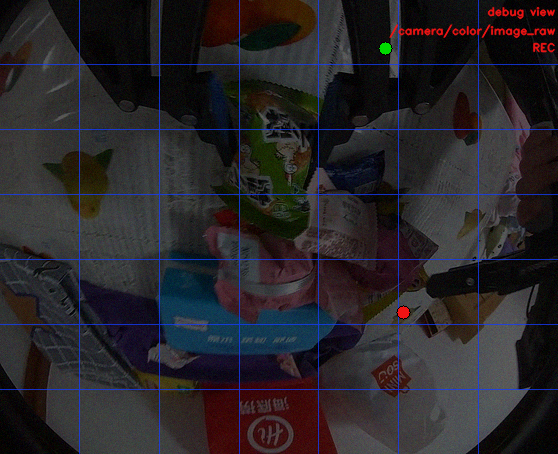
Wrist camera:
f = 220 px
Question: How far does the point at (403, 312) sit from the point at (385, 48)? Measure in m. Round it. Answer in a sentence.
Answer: The segment joining the point at (385, 48) and the point at (403, 312) has a length of 0.45 metres.

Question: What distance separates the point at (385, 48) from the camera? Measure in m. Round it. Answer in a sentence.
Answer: Looking through the camera, the point at (385, 48) is about 0.04 metres away.

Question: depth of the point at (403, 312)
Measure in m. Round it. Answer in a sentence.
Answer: The z-distance from the camera to the point at (403, 312) is 0.35 metres.

